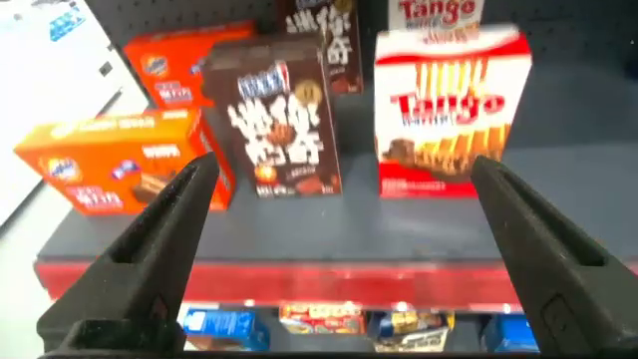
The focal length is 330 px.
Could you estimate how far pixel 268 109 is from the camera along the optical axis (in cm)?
25.2

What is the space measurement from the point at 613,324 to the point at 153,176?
308 millimetres

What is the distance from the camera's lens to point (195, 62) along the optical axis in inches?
16.13

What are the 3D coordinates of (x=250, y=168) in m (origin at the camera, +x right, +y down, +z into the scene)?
(-0.061, -0.015, 0.297)

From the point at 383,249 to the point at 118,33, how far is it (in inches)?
18.96

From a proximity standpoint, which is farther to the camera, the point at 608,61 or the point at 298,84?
the point at 608,61

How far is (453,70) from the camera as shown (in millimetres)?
211

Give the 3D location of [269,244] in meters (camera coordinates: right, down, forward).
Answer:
(-0.042, 0.054, 0.287)

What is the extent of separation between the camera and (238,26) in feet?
1.36

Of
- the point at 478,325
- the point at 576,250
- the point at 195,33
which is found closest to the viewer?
the point at 576,250

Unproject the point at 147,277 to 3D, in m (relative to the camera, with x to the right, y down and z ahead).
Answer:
(-0.038, 0.021, 0.072)

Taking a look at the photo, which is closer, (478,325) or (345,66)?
(345,66)

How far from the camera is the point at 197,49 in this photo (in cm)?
40.0

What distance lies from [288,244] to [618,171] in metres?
0.30

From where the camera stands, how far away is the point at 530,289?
0.287 feet

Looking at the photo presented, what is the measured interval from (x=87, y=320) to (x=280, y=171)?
23.8 cm

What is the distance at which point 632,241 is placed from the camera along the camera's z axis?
9.27 inches

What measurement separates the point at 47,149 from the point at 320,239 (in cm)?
24.5

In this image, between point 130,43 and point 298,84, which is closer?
point 298,84

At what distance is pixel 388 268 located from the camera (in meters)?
0.26

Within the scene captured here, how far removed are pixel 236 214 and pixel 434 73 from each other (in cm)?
21.2

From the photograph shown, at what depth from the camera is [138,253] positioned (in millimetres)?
81

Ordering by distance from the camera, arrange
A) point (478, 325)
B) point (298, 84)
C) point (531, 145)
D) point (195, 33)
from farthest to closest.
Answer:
point (478, 325) > point (195, 33) > point (531, 145) > point (298, 84)
